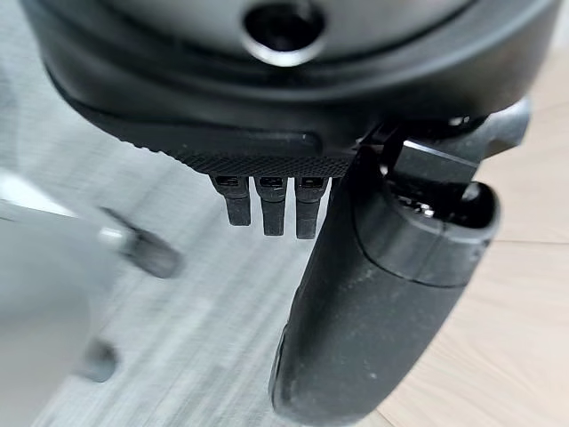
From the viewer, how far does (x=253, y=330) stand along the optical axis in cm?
63.7

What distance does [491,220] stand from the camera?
0.056 m

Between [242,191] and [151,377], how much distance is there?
621 mm

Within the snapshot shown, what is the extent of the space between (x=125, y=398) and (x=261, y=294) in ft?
1.117

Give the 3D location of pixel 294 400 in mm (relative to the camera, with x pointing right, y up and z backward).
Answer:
(-1, -59, -90)

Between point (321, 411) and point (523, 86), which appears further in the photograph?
point (321, 411)

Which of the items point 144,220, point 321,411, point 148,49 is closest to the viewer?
point 148,49

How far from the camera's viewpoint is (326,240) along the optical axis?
6.5 centimetres

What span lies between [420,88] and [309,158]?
33 millimetres

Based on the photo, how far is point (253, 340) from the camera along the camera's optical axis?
64.0cm

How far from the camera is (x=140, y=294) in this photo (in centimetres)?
54.5

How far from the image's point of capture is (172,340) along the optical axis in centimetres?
57.9

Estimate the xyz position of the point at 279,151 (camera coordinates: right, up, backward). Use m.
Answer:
(-0.004, 0.017, -0.064)

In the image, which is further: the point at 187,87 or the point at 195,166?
the point at 195,166

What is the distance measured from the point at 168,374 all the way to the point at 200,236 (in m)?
0.307

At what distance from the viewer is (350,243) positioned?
0.184 ft

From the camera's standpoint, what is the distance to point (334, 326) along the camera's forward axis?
0.215 feet

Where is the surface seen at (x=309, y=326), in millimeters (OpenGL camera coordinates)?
(3, -27, -72)

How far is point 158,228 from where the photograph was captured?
54.7 cm

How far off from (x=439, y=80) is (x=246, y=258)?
1.970 ft

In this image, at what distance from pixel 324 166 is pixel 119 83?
0.164 ft

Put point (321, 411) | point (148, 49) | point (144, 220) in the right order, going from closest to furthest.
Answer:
point (148, 49), point (321, 411), point (144, 220)
